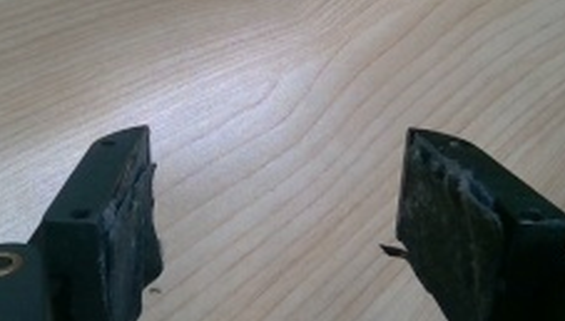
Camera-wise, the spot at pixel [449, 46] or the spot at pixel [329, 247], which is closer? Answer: The spot at pixel [329, 247]
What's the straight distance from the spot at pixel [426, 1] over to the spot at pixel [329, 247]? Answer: Approx. 0.132 meters
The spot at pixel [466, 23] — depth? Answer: Approx. 0.252 meters
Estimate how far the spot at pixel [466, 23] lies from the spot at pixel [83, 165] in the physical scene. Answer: Approx. 0.211 meters
